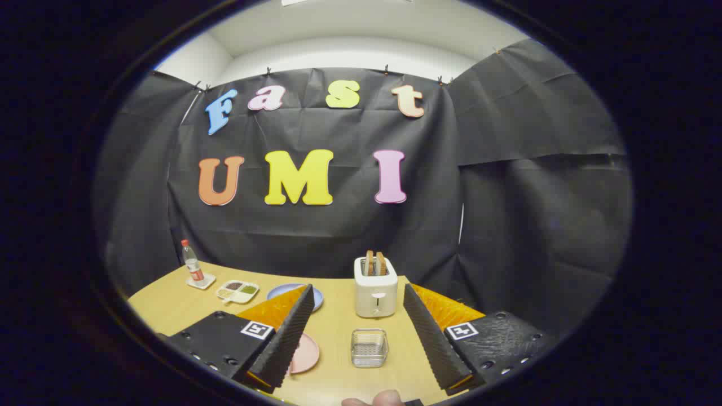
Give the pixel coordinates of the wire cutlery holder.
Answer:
(369, 348)

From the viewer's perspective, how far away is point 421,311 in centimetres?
9.5

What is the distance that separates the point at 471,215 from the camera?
0.82 metres

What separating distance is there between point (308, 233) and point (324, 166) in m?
0.38

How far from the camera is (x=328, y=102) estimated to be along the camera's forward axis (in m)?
0.84

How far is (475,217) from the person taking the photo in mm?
795

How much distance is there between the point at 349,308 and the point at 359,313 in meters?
0.08

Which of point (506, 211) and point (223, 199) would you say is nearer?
point (506, 211)

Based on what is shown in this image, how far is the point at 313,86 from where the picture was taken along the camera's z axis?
81.3cm

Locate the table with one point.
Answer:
(338, 378)

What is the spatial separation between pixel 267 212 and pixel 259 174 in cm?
22.4

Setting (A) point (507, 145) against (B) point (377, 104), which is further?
(B) point (377, 104)

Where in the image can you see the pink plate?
(305, 353)

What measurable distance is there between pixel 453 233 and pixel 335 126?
2.962 feet

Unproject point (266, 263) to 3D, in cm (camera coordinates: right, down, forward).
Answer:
(-50.7, 32.9, 78.2)

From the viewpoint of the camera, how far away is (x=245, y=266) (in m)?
0.76

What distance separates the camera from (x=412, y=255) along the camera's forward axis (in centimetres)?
90.3

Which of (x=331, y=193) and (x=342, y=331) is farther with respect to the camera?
(x=331, y=193)

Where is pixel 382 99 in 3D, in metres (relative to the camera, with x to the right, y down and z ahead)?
(0.096, -0.737, 0.905)

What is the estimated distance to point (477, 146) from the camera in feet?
2.54
